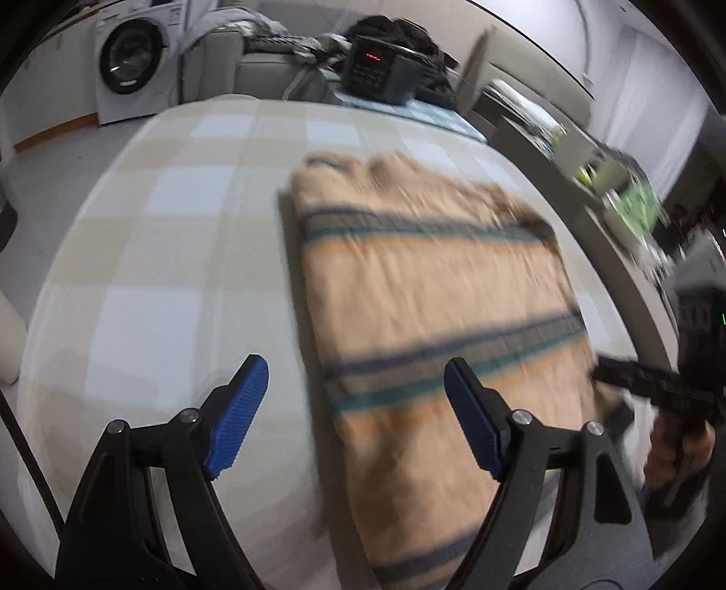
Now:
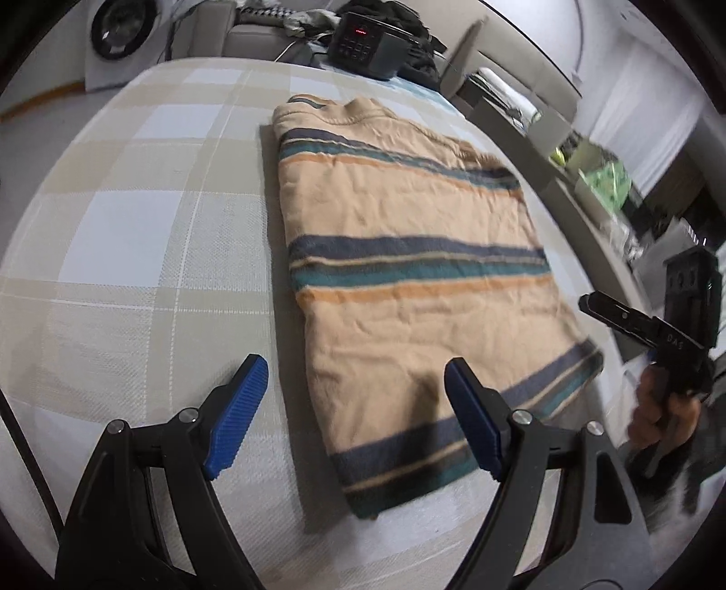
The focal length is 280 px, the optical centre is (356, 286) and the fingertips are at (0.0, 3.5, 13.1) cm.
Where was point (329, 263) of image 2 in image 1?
[365, 382]
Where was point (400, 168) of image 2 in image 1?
[434, 242]
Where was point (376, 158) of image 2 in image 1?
[408, 234]
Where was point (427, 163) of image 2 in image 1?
[461, 226]
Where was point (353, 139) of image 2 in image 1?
[381, 208]
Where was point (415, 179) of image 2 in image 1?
[451, 254]
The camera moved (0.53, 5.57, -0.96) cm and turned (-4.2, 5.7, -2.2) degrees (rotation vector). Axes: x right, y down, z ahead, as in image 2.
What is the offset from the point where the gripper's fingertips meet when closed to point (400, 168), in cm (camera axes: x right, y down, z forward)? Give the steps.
Match in image 1: (434, 242)
Lens distortion: too large to triangulate
Depth ~ 23.8 cm
Right of the camera ~ 4.1 cm
Down from the camera ~ -10.8 cm
Offset = (right, down, depth) - fingertips = (4.1, -10.8, 23.8) - (0.0, 3.5, 13.1) = (4.1, -14.3, 10.7) cm
Would the fingertips close on that exact spot? no
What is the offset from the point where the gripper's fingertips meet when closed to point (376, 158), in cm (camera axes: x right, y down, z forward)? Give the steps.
Match in image 1: (408, 234)
Lens distortion: too large to triangulate
Depth ~ 23.0 cm
Right of the camera ~ 1.8 cm
Down from the camera ~ -11.4 cm
Offset = (right, down, depth) - fingertips = (1.8, -11.4, 23.0) - (0.0, 3.5, 13.1) = (1.8, -14.9, 9.9) cm
Would the fingertips close on that exact spot? no
